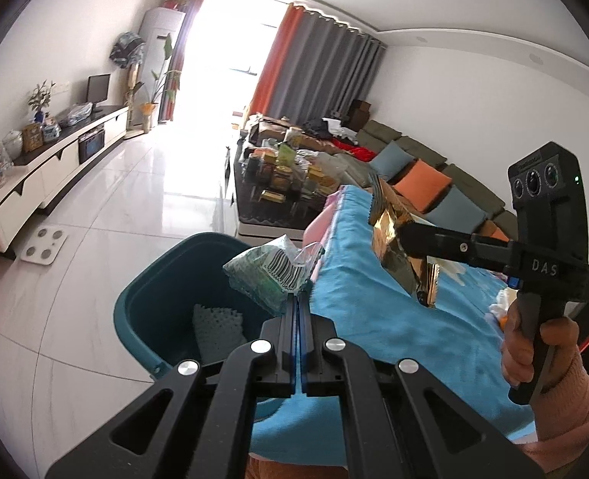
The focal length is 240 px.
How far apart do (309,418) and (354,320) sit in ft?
0.30

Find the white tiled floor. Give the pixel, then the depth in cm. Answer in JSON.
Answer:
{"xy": [103, 221], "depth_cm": 104.4}

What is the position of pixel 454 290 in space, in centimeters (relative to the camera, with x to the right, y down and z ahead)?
(24.3, 7.8, 29.2)

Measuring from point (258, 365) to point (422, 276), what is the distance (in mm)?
124

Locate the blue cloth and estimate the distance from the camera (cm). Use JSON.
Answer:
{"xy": [389, 316], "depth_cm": 20.7}

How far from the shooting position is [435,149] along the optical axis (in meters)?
2.08

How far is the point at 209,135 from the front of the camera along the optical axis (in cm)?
277.4

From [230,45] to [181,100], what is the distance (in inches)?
44.17

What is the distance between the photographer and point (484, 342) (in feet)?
0.71

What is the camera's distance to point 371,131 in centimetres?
268.0

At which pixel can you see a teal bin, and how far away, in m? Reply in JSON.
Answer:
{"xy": [148, 297], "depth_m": 0.217}

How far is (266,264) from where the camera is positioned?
12.9cm

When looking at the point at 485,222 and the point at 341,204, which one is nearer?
the point at 341,204

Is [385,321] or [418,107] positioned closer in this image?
[385,321]

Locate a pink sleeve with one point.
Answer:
(562, 431)

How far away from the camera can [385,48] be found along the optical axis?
8.870 feet

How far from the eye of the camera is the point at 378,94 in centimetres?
297.3

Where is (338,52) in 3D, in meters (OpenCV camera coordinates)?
(0.660, -2.844, 2.712)

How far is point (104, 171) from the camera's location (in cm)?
140.9

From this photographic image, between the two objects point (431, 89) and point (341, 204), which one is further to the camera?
point (431, 89)

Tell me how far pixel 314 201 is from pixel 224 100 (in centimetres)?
301.3
